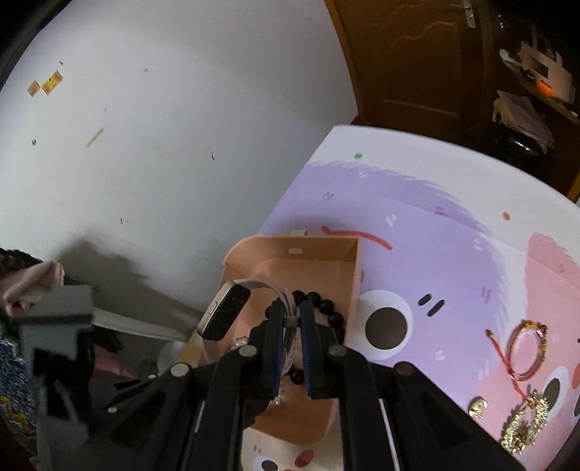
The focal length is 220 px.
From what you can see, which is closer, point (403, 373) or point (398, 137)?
point (403, 373)

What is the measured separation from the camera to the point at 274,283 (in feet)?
0.792

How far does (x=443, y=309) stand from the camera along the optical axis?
168mm

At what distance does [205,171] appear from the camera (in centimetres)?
69.6

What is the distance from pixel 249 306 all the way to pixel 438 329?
7.76 inches

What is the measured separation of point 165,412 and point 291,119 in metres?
1.075

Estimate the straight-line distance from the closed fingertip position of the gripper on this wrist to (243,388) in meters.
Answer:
0.069

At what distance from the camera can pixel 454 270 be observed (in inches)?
7.06

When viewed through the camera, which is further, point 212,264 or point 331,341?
point 212,264

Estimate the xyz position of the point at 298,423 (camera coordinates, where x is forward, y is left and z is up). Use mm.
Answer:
(156, -8, -158)

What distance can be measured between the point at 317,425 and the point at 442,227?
239mm

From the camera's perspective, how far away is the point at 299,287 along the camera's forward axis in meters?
0.227

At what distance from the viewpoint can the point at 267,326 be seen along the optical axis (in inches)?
3.94

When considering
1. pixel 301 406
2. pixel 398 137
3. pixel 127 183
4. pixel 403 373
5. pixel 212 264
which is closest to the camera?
pixel 403 373

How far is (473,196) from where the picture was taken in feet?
0.667

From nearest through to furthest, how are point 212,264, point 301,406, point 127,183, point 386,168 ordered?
point 301,406 < point 386,168 < point 127,183 < point 212,264

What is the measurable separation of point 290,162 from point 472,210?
0.924 metres

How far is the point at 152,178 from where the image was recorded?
1.818ft

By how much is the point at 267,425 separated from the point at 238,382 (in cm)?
13.9

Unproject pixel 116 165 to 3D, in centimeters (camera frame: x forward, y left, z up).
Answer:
(44.5, 48.8, 23.7)

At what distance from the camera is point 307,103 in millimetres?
921

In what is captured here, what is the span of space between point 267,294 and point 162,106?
2.077 ft

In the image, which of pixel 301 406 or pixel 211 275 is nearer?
pixel 301 406

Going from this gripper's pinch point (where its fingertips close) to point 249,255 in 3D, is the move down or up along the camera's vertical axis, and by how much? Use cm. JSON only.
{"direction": "up", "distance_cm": 3.0}

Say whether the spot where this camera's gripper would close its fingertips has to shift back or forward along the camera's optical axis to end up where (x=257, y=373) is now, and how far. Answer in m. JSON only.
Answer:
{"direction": "back", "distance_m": 0.056}

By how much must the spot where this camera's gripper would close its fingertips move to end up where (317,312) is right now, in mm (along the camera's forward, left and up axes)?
(73, -25, -22)

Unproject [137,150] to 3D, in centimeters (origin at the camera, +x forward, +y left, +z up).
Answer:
(47.9, 43.9, 28.5)
